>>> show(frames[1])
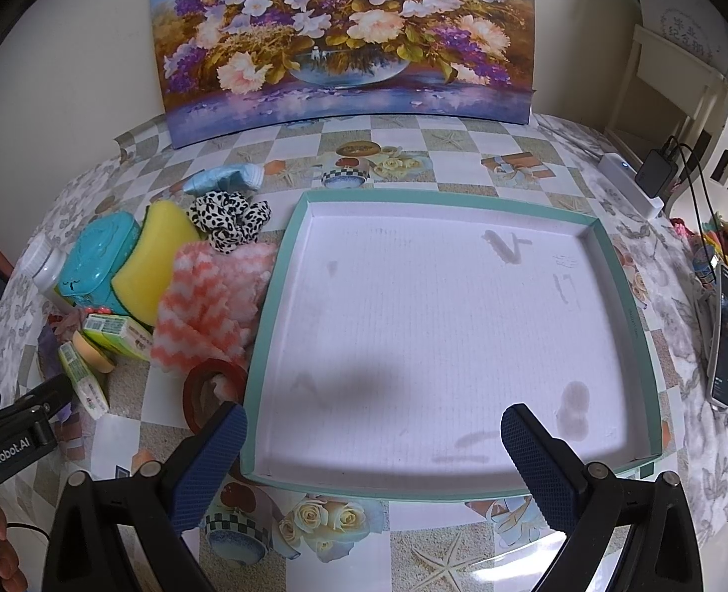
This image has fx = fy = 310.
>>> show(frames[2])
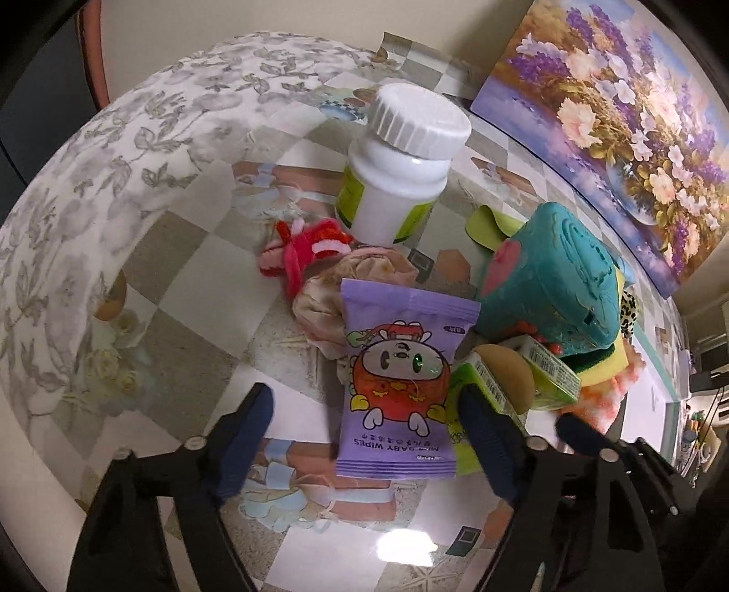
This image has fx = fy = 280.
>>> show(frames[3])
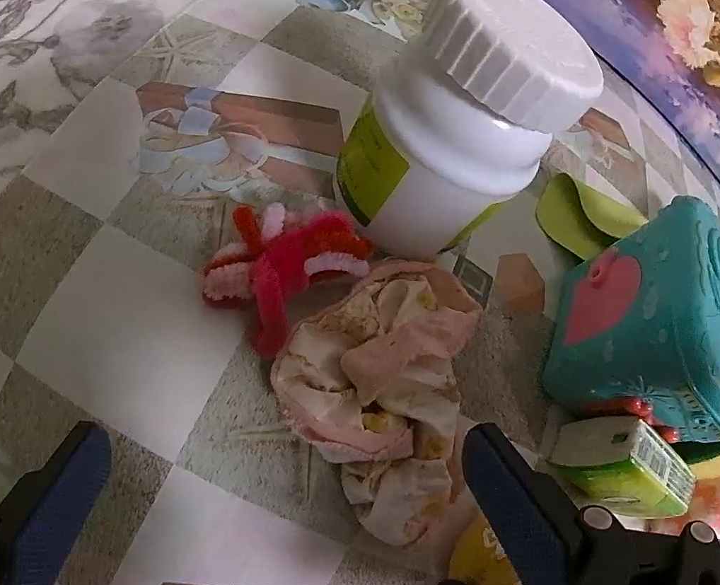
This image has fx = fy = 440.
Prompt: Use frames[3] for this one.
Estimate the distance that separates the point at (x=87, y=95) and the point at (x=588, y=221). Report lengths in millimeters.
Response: 261

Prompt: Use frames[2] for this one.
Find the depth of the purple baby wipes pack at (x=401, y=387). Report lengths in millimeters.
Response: 111

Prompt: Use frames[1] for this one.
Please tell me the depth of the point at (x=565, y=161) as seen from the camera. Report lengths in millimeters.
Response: 331

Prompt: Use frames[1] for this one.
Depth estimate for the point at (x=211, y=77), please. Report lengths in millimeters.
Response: 338

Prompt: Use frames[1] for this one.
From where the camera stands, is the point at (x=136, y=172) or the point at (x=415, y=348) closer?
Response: point at (x=415, y=348)

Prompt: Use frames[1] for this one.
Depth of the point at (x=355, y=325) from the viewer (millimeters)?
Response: 218

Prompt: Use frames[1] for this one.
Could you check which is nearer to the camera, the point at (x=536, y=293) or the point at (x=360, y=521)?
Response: point at (x=360, y=521)

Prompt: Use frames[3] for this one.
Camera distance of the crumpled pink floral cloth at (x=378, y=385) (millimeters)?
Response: 126

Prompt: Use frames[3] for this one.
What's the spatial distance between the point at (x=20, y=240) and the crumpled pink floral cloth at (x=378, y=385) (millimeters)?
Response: 139

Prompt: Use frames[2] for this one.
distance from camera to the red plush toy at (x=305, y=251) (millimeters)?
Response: 152

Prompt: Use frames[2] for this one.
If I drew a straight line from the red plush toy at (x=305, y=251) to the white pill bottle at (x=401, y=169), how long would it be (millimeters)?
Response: 69

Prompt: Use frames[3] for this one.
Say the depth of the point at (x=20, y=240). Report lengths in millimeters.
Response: 124

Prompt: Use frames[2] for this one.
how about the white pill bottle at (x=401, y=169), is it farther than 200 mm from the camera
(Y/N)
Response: N.

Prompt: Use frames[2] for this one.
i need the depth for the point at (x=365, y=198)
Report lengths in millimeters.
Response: 143

